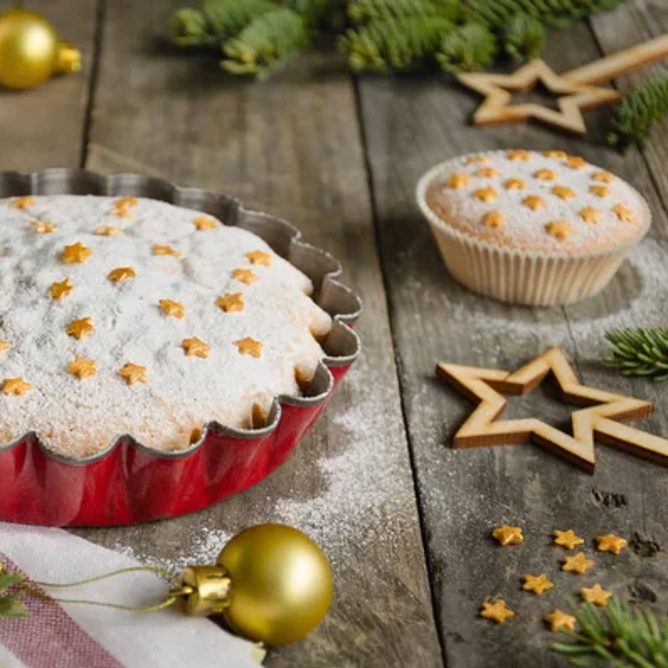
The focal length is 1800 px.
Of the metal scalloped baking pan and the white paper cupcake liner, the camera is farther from the white paper cupcake liner.
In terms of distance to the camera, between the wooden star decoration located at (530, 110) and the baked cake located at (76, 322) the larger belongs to the wooden star decoration.
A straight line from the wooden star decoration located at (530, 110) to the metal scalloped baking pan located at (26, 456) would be 43.6 centimeters long.
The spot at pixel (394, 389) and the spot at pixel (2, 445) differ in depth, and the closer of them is the spot at pixel (2, 445).
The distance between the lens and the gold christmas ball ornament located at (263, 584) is 58.2 centimeters.
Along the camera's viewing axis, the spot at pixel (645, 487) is 66.9 centimeters out.
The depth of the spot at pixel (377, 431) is 70.0 centimeters.
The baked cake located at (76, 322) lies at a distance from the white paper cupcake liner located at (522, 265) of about 21.4 centimeters.
